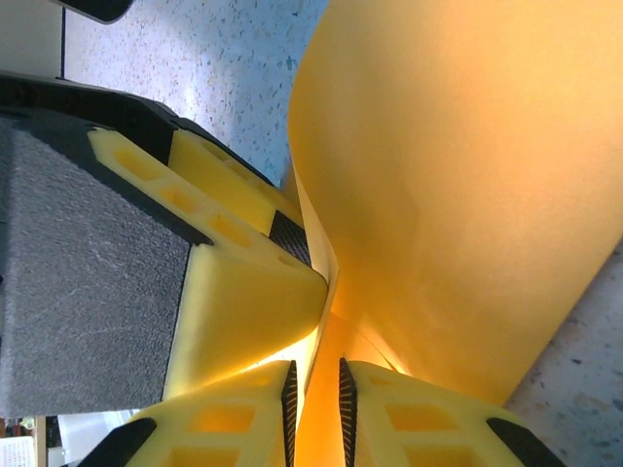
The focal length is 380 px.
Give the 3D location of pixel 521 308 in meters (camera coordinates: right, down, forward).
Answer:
(0.043, 0.015, 0.078)

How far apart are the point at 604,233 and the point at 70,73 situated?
60.0 cm

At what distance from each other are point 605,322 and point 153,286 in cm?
8.1

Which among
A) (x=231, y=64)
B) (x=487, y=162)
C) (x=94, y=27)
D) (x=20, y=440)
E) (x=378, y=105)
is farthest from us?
(x=20, y=440)

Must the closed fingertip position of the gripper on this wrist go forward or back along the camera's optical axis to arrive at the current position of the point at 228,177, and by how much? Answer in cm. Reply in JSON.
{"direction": "forward", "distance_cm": 2.4}

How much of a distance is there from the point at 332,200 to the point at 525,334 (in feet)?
0.211

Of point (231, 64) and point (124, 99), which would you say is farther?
point (231, 64)

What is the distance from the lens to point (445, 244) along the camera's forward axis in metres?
0.091

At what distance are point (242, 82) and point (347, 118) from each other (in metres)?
0.067

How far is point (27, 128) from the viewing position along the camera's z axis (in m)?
0.060

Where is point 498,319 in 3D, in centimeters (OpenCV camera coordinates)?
(4.0, 1.8, 8.2)

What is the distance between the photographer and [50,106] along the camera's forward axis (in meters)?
0.093

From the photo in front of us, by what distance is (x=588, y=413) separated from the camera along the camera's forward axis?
0.070 metres

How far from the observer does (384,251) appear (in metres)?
0.105

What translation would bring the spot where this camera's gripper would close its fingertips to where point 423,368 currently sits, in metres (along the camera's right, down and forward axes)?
(0.027, -0.001, 0.003)

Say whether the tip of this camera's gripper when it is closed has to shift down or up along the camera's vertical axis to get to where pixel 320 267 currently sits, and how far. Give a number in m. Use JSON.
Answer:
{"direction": "up", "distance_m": 0.026}

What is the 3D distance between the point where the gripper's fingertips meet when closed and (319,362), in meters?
0.033

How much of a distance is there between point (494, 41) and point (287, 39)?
77 mm

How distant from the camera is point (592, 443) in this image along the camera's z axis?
7.0cm

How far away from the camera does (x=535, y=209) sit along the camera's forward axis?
0.075 metres

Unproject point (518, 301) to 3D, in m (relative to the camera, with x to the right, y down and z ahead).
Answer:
(0.043, 0.013, 0.078)

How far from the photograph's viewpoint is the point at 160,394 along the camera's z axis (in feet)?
0.244

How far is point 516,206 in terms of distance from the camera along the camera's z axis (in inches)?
3.06

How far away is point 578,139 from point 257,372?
7.7cm

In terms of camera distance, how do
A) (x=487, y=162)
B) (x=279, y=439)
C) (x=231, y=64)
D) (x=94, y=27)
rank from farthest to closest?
(x=94, y=27), (x=231, y=64), (x=487, y=162), (x=279, y=439)

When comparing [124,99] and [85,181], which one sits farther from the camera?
[124,99]

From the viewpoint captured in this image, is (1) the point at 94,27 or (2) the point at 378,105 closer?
(2) the point at 378,105
